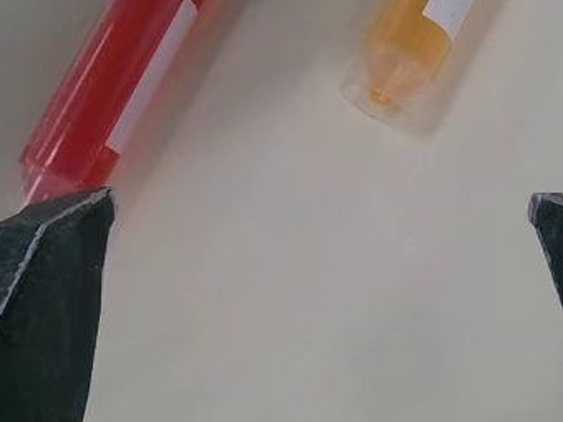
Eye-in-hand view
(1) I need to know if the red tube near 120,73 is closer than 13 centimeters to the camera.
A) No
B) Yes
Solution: A)
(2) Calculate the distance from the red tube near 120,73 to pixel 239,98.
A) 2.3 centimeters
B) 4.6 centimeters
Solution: B)
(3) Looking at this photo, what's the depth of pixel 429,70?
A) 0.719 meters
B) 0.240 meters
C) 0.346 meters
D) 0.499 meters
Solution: B)
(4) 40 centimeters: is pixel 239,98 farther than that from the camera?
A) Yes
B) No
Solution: B)
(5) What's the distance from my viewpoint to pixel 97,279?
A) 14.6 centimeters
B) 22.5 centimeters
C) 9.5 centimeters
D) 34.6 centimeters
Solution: C)
